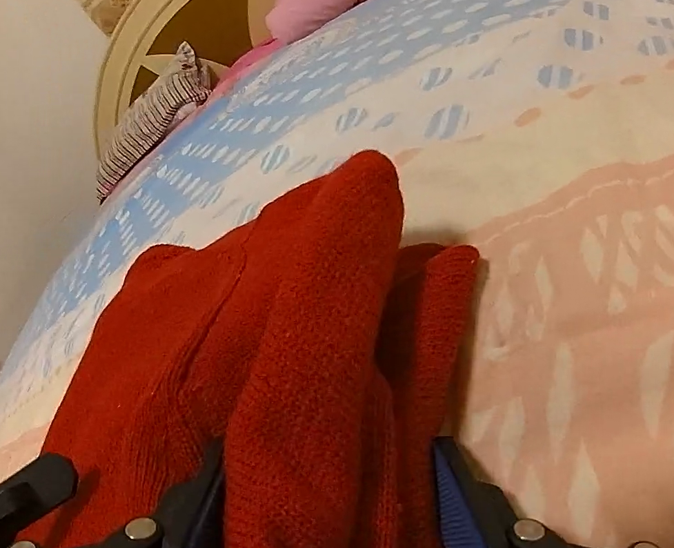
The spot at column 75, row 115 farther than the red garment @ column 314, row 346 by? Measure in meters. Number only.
1.551
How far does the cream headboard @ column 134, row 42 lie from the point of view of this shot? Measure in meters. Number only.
1.418
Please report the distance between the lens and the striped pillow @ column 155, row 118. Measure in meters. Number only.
1.367
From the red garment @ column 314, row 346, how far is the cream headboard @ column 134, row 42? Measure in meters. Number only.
1.834
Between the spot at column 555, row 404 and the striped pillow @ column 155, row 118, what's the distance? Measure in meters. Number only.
1.574
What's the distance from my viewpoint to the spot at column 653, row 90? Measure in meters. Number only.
0.146
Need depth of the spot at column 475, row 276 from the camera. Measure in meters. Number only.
0.133
